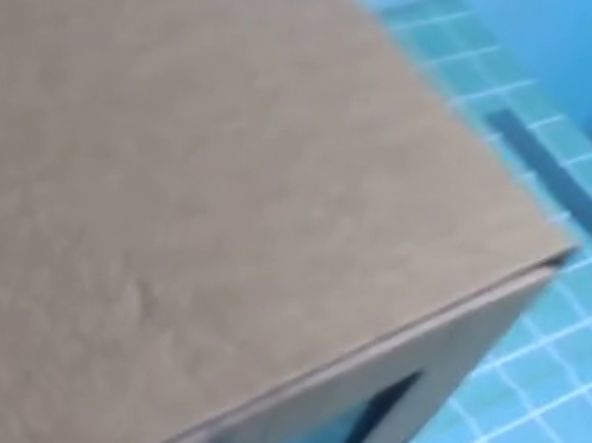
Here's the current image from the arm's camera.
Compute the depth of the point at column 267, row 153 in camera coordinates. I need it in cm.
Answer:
approximately 33.6 centimetres
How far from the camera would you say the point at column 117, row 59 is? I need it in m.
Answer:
approximately 0.337 metres
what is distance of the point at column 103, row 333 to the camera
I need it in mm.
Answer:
approximately 278 millimetres
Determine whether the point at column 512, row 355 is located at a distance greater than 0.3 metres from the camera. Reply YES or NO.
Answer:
YES
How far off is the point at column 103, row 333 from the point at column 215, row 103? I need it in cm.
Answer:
approximately 8.9 centimetres
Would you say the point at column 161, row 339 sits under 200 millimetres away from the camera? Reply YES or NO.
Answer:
NO
